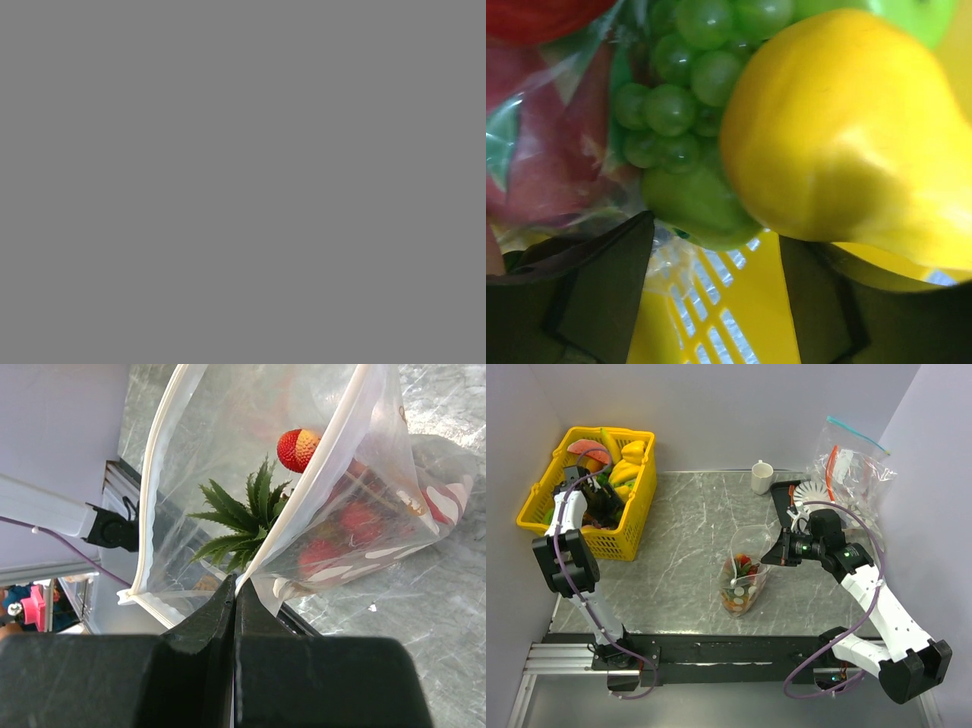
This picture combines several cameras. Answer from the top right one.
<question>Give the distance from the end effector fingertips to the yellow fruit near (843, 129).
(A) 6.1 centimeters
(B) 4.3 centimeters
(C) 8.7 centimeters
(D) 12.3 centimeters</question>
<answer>C</answer>
